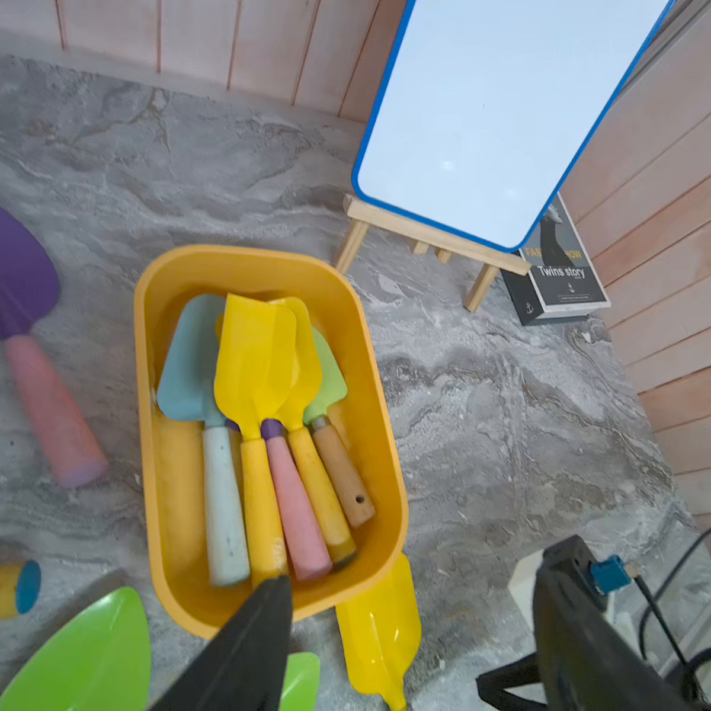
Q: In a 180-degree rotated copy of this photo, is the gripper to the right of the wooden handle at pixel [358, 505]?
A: No.
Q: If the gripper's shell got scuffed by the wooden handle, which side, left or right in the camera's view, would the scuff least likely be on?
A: Right.
